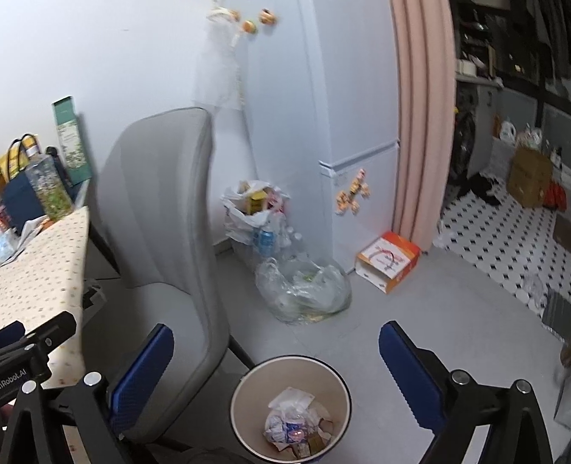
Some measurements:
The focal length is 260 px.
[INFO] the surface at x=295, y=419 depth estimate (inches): 22.1
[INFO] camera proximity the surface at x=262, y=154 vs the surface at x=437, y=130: surface at x=437, y=130
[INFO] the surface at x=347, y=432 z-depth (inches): 25.9
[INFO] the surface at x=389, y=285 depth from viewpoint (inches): 42.7
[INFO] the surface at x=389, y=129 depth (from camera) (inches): 37.7
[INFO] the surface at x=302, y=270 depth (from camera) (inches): 38.9
